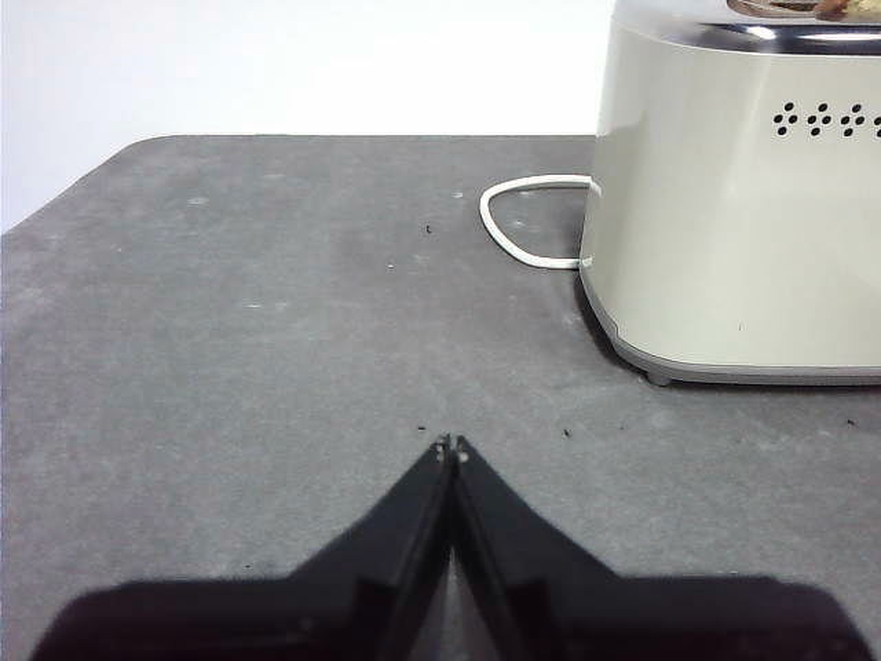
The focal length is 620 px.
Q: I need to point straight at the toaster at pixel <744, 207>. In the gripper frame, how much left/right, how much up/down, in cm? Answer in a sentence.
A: To center the toaster at pixel <744, 207> on the tool axis, the gripper moves 12.8 centimetres to the right and 2.6 centimetres up.
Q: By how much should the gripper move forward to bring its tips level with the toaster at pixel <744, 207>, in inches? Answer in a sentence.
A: The fingertips would draw level with the toaster at pixel <744, 207> after a forward move of 6.4 inches.
